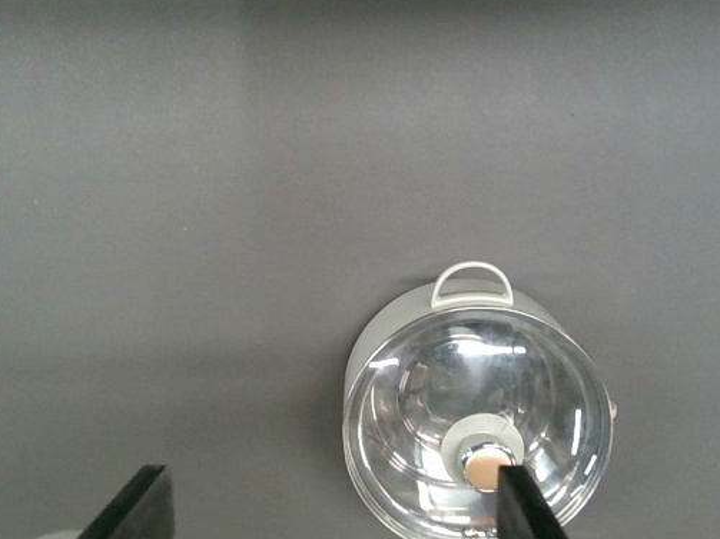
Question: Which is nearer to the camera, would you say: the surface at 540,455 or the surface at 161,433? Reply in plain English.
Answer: Of the surface at 540,455 and the surface at 161,433, nearest the camera position is the surface at 540,455.

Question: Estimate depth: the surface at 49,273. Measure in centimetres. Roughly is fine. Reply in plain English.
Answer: Seen from the camera, the surface at 49,273 lies at a depth of 61 cm.

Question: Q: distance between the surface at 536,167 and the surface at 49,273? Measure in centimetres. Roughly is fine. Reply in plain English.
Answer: As the crow flies, the surface at 536,167 to the surface at 49,273 is 54 cm.

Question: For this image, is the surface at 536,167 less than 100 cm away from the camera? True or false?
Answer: true

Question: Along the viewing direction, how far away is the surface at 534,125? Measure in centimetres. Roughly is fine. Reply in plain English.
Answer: The camera sees the surface at 534,125 at a depth of 57 cm.

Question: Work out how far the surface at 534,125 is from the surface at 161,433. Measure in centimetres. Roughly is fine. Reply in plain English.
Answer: distance from the surface at 534,125 to the surface at 161,433 is roughly 53 cm

